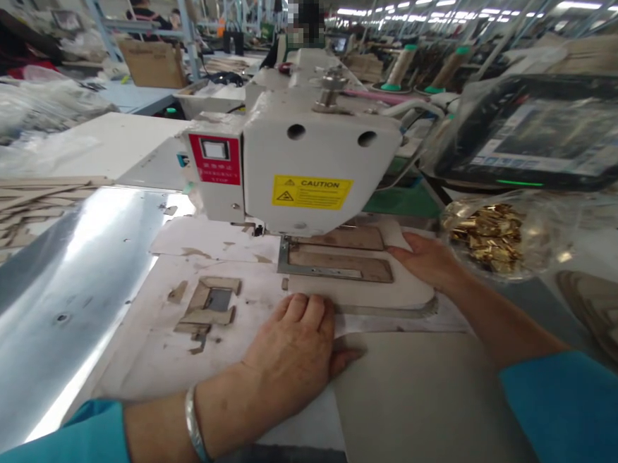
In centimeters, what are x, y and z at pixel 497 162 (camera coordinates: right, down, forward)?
(22.7, -11.4, 31.7)

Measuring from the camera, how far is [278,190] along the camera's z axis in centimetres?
18.9

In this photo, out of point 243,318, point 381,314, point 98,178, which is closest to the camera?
point 243,318

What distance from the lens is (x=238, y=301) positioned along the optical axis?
28.4cm

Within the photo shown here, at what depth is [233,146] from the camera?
0.505 ft

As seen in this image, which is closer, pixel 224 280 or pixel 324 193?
pixel 324 193

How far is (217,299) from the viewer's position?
28.1 cm

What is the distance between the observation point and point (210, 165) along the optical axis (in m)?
0.169

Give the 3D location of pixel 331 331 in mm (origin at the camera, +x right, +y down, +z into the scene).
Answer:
(21, 140, 248)

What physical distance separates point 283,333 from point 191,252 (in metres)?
0.203

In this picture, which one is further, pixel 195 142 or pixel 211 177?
pixel 211 177

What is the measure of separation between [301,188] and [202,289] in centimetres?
22.5

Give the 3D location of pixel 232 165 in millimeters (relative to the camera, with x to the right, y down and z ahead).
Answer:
(-61, -71, 170)

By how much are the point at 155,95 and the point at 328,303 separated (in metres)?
1.694

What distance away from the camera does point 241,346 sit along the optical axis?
0.248 m

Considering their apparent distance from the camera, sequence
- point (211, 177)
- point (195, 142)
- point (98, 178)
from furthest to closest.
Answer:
point (98, 178) → point (211, 177) → point (195, 142)

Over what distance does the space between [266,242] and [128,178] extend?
40.0 cm

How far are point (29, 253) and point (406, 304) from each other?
23.33 inches

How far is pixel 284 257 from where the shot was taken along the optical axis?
32.2cm

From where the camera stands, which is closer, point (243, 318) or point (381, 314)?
point (243, 318)

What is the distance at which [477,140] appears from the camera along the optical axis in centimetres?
28.4

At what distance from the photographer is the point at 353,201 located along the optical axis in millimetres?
204

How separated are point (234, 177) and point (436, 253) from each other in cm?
28.2
